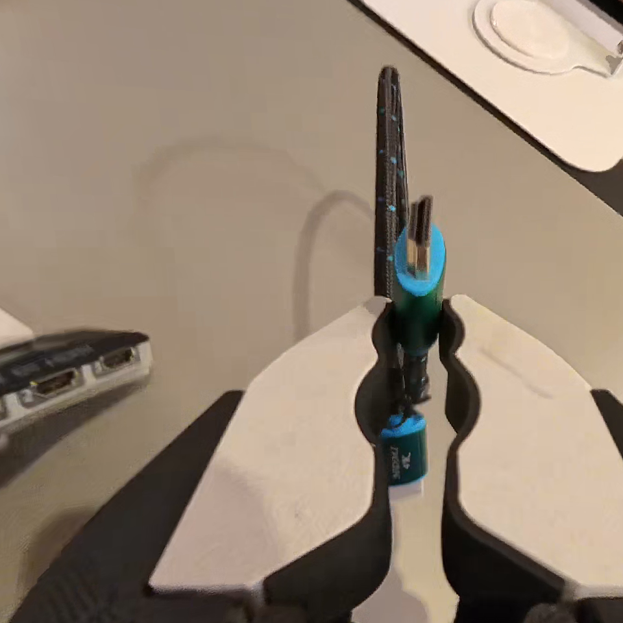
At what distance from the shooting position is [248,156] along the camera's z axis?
298mm

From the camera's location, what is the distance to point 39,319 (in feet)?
0.807

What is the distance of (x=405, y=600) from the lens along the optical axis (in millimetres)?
195

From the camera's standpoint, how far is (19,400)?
6.60 inches

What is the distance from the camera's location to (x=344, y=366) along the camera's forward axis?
0.333ft

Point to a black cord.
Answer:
[389, 180]

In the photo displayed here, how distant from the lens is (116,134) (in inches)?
11.71

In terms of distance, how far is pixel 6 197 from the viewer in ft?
0.897
